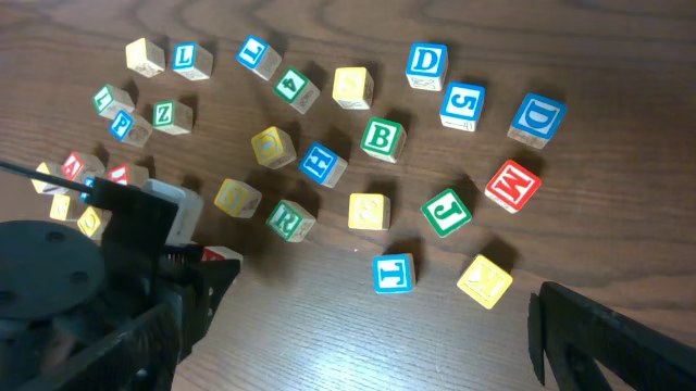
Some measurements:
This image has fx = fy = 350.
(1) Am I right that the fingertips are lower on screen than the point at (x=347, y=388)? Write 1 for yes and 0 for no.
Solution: 0.
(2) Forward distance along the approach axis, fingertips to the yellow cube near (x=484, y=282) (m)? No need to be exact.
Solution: About 0.14 m along the axis.
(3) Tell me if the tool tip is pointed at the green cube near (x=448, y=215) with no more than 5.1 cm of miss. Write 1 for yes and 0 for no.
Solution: 0
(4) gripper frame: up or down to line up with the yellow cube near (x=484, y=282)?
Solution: Move the gripper down.
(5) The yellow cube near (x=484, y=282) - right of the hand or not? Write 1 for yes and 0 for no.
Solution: 1
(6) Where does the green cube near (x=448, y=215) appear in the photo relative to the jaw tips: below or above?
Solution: In the photo, the green cube near (x=448, y=215) is above the jaw tips.
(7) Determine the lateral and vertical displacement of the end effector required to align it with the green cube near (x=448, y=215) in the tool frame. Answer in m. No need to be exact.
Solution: It's 0.08 m right and 0.06 m down in the gripper's frame.
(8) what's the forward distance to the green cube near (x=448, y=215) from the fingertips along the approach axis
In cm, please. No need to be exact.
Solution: 18 cm along the approach axis.
